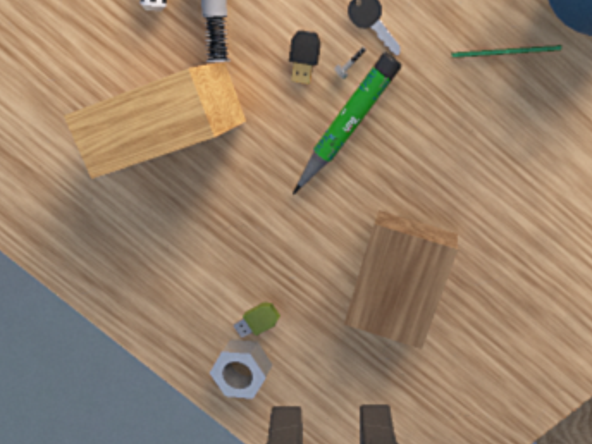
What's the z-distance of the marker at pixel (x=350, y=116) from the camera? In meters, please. 0.414 m from the camera.
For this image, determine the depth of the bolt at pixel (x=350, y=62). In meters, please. Maybe 0.412 m.
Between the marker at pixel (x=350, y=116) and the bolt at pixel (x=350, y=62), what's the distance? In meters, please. Straight line: 0.033 m.
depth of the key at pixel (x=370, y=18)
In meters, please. Roughly 0.405 m from the viewpoint.
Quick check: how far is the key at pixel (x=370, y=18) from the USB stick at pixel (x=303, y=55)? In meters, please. Looks like 0.047 m.
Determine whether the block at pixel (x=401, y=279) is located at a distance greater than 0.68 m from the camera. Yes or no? no
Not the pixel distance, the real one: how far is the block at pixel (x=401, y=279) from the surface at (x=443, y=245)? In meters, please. Approximately 0.036 m.
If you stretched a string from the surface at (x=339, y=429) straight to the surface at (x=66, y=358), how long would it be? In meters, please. They're about 1.142 m apart.
